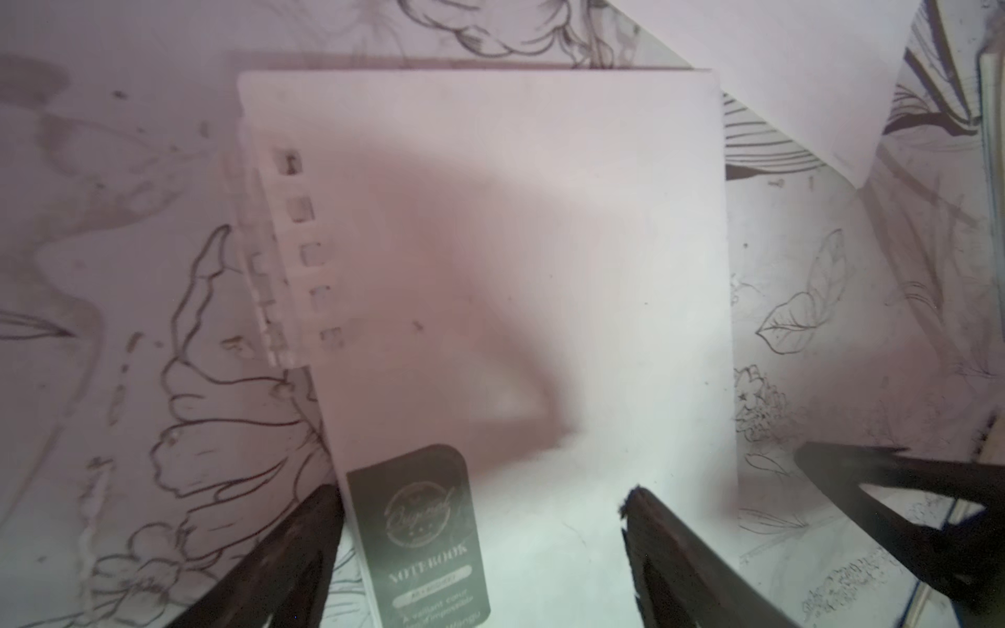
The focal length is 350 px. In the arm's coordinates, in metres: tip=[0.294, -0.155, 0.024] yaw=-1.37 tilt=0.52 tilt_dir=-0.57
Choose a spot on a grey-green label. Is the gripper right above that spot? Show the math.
Grey-green label: at (419, 533)
Spot straight below the gripper: (471, 482)
Offset right in the picture ~ -0.016 m
Offset up in the picture ~ -0.012 m
Picture right, in the arm's axes = (cos(yaw), sin(yaw)) = (cos(-1.37), sin(-1.37)) = (0.199, -0.980)
Picture up, in the arm's axes = (-sin(yaw), cos(yaw)) = (0.980, 0.199)
Move = offset right * picture right + offset up * picture up = -0.016 * (0.199, -0.980) + (-0.012) * (0.980, 0.199) = (-0.015, 0.013) m
Goal = tip + move = (0.294, -0.155) + (-0.015, 0.013) = (0.279, -0.142) m
Distance to move = sqrt((-0.015)**2 + 0.013**2) = 0.01985 m
Lined up (within 0.02 m)? 0.01985 < 0.02, so yes
